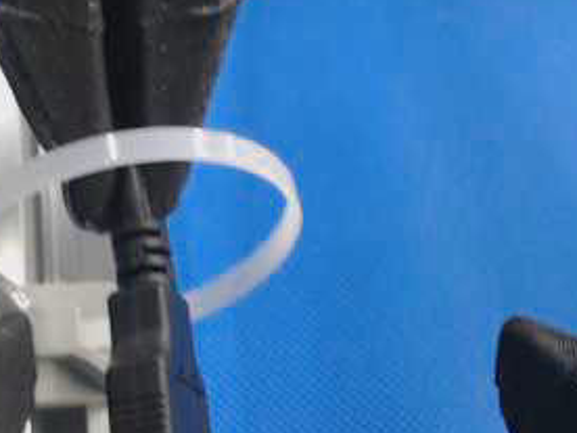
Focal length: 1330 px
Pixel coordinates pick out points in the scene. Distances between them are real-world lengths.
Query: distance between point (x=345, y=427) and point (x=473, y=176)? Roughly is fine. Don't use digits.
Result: six centimetres
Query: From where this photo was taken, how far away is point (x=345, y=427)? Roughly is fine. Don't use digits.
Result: twenty-three centimetres
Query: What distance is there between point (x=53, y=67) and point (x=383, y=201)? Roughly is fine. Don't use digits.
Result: ten centimetres
